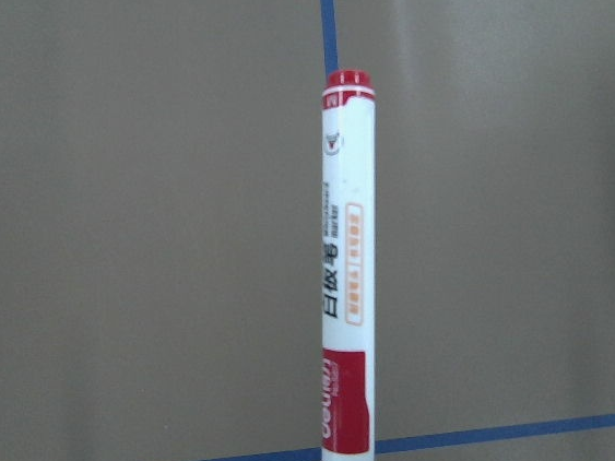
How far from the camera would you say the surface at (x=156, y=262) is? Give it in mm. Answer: Approx. 368 millimeters.
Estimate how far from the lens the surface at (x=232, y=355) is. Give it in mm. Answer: Approx. 372 millimeters.
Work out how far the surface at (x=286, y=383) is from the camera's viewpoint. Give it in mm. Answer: Approx. 376 millimeters.
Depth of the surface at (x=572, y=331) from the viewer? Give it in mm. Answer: Approx. 400 millimeters.
